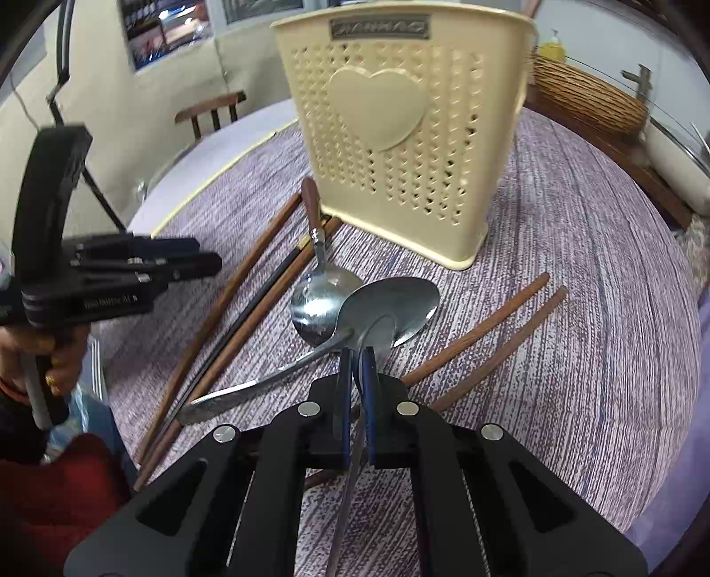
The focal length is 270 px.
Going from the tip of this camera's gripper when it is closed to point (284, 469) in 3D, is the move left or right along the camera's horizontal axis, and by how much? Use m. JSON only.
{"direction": "left", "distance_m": 0.018}

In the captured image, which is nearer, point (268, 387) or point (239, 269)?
point (268, 387)

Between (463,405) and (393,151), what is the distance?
140mm

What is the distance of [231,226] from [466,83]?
0.702ft

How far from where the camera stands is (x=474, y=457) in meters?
0.061

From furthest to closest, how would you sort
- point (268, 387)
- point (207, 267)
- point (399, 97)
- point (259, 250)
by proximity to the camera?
point (259, 250) > point (207, 267) > point (268, 387) > point (399, 97)

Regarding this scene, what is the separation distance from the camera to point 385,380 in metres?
0.096

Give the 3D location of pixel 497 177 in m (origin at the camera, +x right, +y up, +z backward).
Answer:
(0.074, 0.057, -0.121)

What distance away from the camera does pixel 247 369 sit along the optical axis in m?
0.146

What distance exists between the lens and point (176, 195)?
0.281m

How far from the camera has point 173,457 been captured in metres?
0.111

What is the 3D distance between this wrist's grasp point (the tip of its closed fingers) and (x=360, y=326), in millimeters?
20

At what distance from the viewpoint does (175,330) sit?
0.538 feet

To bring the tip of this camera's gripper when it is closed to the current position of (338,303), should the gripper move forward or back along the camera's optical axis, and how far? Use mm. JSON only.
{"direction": "forward", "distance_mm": 24}

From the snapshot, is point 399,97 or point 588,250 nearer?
point 399,97

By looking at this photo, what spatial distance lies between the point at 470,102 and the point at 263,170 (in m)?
0.251

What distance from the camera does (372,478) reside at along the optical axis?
0.106 meters

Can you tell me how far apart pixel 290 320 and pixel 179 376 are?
0.277ft

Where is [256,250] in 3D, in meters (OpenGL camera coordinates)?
(-0.075, 0.027, -0.195)

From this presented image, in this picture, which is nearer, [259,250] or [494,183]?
[494,183]

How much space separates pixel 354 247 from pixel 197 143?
0.836 meters

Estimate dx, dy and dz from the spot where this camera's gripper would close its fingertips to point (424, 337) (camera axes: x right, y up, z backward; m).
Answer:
(0.037, 0.008, -0.019)

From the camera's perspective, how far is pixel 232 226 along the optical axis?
224 millimetres

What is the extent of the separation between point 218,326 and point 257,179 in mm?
179

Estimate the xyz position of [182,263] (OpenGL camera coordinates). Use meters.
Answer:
(-0.111, 0.014, -0.148)

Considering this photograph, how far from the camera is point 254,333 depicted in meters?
0.159

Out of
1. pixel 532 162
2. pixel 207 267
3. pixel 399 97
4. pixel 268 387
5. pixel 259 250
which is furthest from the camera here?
pixel 532 162
